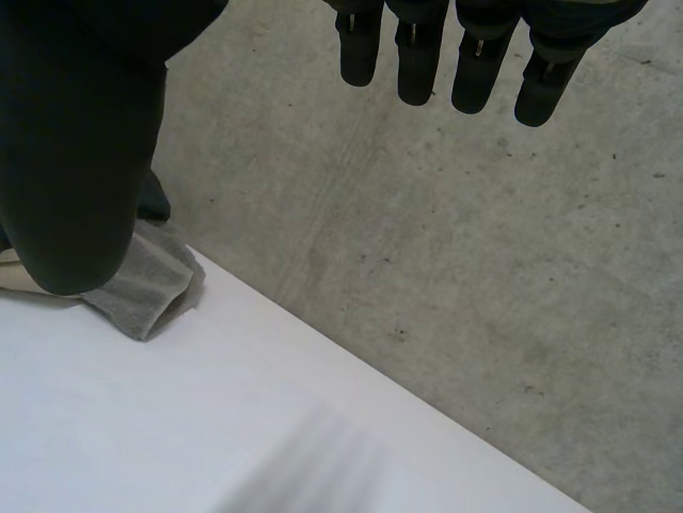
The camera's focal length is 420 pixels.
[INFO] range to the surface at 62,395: 35 cm
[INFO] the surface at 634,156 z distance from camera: 55 cm
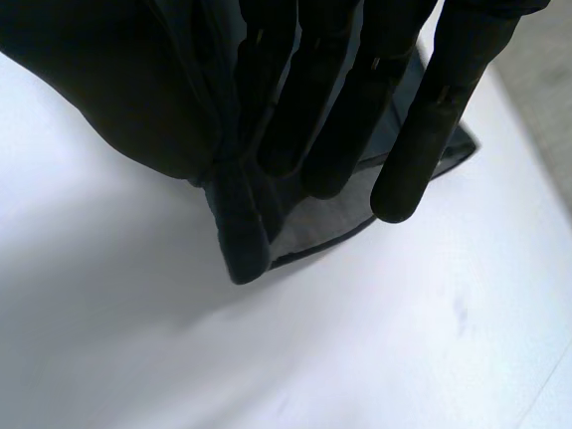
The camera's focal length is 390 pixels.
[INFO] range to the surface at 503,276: 43 cm
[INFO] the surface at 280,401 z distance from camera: 23 cm
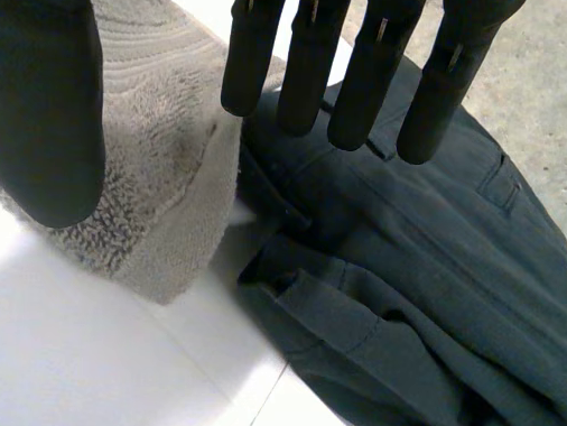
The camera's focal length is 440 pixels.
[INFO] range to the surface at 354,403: 17 cm
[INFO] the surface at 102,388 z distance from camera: 12 cm
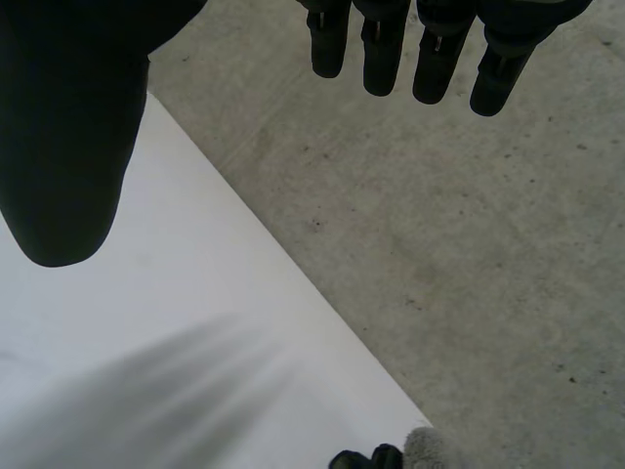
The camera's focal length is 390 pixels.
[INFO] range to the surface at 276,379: 38 cm
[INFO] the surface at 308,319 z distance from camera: 55 cm
